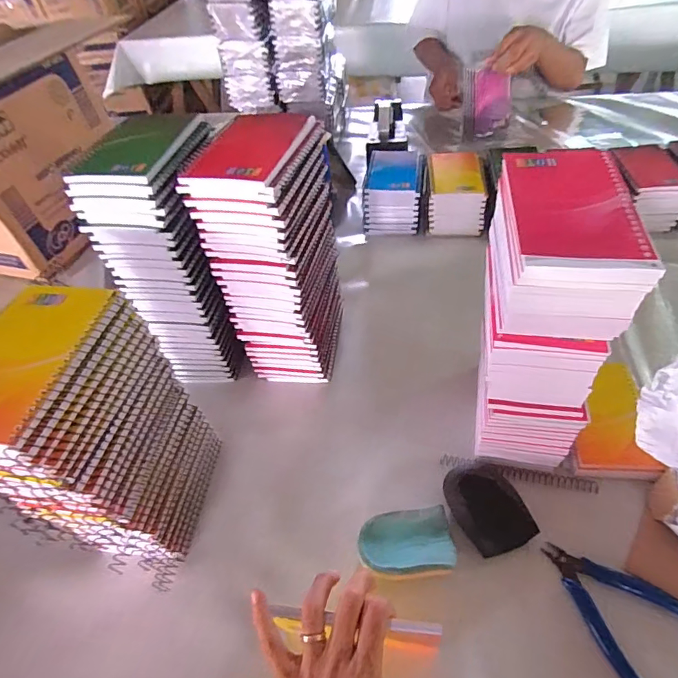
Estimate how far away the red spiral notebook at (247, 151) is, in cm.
42.1
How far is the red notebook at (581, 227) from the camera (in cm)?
31.5
